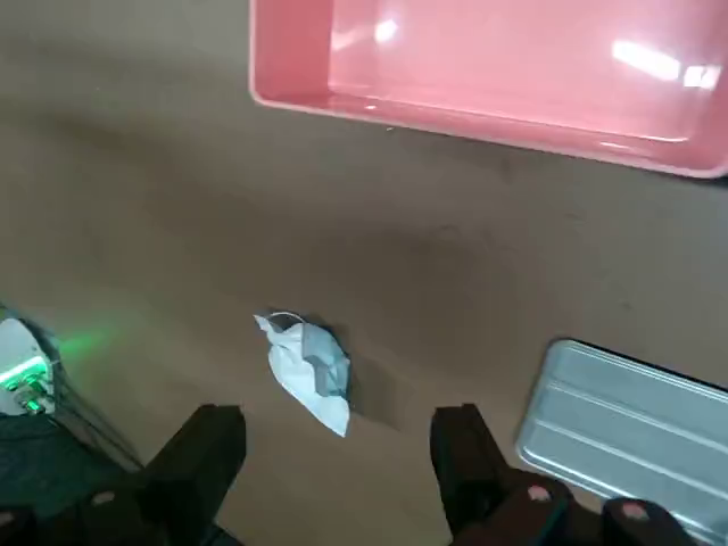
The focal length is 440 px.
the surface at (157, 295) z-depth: 65.5 centimeters
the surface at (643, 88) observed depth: 31.2 centimeters
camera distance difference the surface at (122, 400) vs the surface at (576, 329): 41.7 centimeters
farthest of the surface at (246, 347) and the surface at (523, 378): the surface at (246, 347)
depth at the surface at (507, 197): 37.9 centimeters
